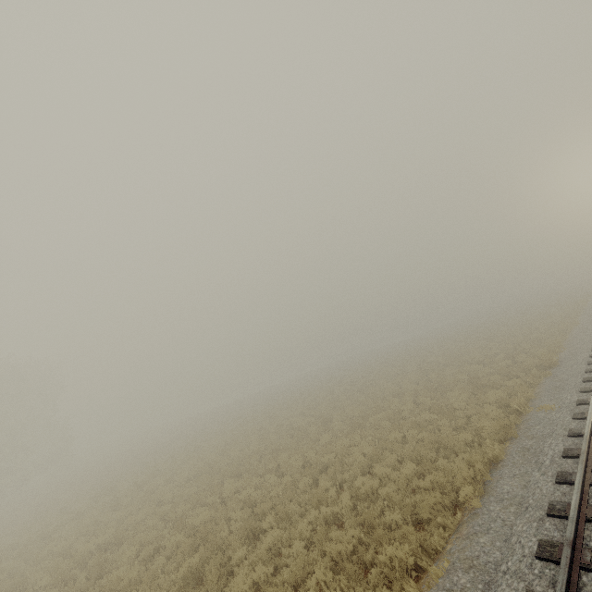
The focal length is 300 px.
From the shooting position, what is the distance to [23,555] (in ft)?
46.4

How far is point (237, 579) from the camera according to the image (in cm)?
699

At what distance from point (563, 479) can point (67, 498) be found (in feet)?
108

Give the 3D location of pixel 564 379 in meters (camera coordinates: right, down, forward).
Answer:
(10.63, 3.31, 11.71)

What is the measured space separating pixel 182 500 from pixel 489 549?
13.2 m

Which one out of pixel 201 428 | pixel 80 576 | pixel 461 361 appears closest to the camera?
pixel 80 576

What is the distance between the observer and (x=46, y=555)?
43.1 ft

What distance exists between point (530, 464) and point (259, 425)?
70.2ft

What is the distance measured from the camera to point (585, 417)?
8109 mm

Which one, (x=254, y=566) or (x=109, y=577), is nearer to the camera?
(x=254, y=566)

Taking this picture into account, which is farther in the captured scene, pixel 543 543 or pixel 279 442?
pixel 279 442

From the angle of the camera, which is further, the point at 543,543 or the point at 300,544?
the point at 300,544

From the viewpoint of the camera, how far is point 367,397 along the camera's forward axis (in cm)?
2123

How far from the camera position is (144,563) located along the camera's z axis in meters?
9.86

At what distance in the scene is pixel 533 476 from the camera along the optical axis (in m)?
6.82

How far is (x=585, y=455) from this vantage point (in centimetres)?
633

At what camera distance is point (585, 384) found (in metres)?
10.3

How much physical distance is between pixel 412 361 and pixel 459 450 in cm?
2128

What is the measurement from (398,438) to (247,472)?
8170 millimetres

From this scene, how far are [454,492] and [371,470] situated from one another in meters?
3.36

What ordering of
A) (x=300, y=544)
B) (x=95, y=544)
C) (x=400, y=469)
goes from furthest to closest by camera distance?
1. (x=95, y=544)
2. (x=400, y=469)
3. (x=300, y=544)

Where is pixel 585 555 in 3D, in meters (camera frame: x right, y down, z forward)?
(4.34, 3.88, 4.43)
